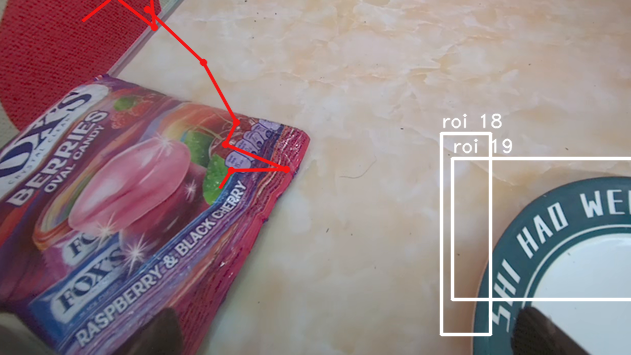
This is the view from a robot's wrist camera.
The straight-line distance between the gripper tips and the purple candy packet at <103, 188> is 0.122 meters.
